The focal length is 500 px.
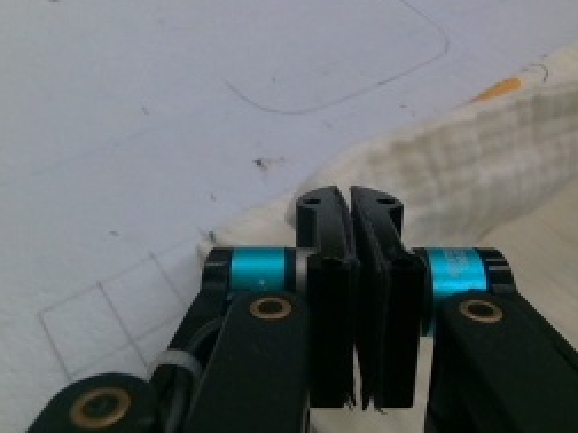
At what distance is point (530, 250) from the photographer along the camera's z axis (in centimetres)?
20.2

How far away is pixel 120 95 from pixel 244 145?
6.2cm

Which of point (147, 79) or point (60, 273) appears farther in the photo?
point (147, 79)

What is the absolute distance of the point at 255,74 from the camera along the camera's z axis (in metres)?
0.250

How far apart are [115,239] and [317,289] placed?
0.115 m

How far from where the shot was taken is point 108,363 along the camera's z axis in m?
0.149

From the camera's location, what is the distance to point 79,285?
0.534ft

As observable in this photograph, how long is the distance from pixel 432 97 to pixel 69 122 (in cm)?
17.9

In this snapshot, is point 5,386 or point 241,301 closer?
point 241,301

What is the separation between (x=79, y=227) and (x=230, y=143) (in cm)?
7.2

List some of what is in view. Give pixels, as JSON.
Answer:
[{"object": "cloth", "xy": [547, 138]}]

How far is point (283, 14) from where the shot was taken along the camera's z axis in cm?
29.2

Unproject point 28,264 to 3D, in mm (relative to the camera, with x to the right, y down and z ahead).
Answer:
(-86, 16, 165)

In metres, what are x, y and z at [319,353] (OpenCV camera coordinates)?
(0.005, 0.023, 0.083)

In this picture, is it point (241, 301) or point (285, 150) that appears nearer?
point (241, 301)

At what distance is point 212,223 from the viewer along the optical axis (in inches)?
7.35

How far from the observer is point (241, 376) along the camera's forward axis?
2.30 inches

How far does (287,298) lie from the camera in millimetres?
73
